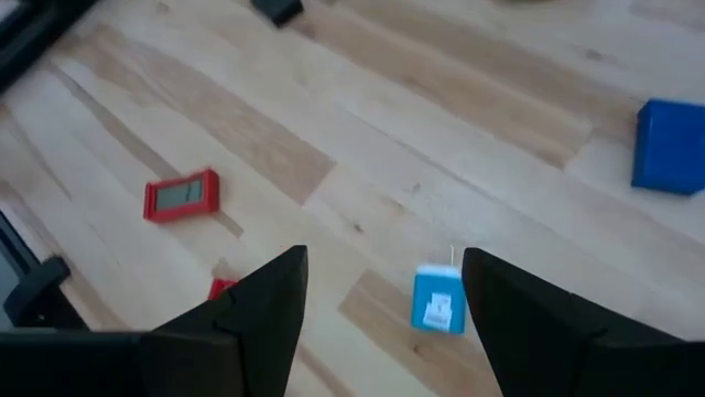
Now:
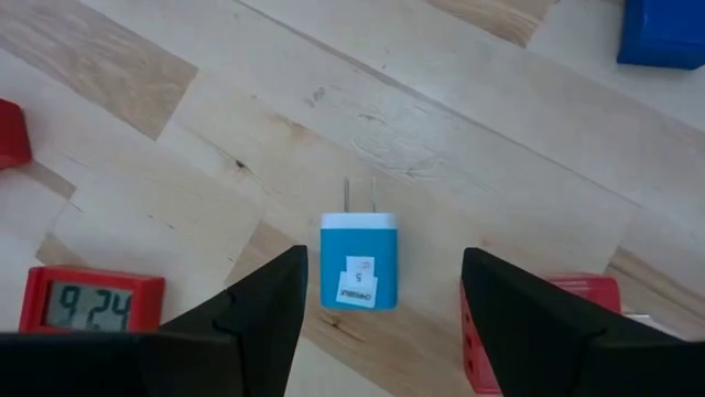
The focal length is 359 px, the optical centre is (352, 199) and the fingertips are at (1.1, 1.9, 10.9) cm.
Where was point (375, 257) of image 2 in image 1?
[451, 296]
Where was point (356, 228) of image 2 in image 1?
[439, 277]
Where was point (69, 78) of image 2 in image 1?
[252, 161]
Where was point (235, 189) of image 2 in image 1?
[352, 244]
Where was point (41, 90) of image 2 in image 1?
[232, 166]
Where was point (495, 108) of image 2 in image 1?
[540, 209]
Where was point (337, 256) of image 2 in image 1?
[425, 293]
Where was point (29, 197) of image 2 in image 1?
[214, 234]
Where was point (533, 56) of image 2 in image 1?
[569, 176]
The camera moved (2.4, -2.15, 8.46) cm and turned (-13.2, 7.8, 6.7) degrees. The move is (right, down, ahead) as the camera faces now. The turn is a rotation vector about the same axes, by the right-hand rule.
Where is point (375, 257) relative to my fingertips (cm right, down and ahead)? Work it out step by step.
Same point in image 1: (451, 296)
Lens distortion: small
Without the rotation = (451, 296) rotated by (13.2, -7.8, -6.7) degrees = (403, 201)
Parallax in y = 201 - 257 = -56 px
Pixels from centre = 201 - 199 = 2 px
Depth = (focal length * move down - pixels from centre * move ahead) / parallax = (359 * (-2.15) - 2 * 8.46) / (-56) = (-771.85 - 16.92) / (-56) = -788.77 / (-56) = 14.1 cm
Right of the camera = (x - centre x) * depth / focal length = (375 - 352) * 14.1 / 359 = 0.9 cm
Down from the camera = (y - centre y) * depth / focal length = (257 - 199) * 14.1 / 359 = 2.3 cm
Offset = (right, down, depth) - fingertips = (0.9, 2.3, 14.1) - (1.1, 1.9, 10.9) = (-0.2, 0.4, 3.2) cm
Would closing now pinch that exact spot? no
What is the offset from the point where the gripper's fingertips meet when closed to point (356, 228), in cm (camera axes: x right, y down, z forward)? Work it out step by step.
Same point in image 1: (439, 277)
Lens distortion: small
Without the rotation = (439, 277) rotated by (13.2, -7.8, -6.7) degrees = (391, 185)
Parallax in y = 185 - 228 = -43 px
Pixels from centre = 185 - 199 = -14 px
Depth = (focal length * move down - pixels from centre * move ahead) / parallax = (359 * (-2.15) - (-14) * 8.46) / (-43) = (-771.85 - (-118.44)) / (-43) = -653.41 / (-43) = 15.2 cm
Right of the camera = (x - centre x) * depth / focal length = (356 - 352) * 15.2 / 359 = 0.2 cm
Down from the camera = (y - centre y) * depth / focal length = (228 - 199) * 15.2 / 359 = 1.2 cm
Offset = (right, down, depth) - fingertips = (0.2, 1.2, 15.2) - (1.1, 1.9, 10.9) = (-0.9, -0.7, 4.3) cm
Would closing now pinch that exact spot? no
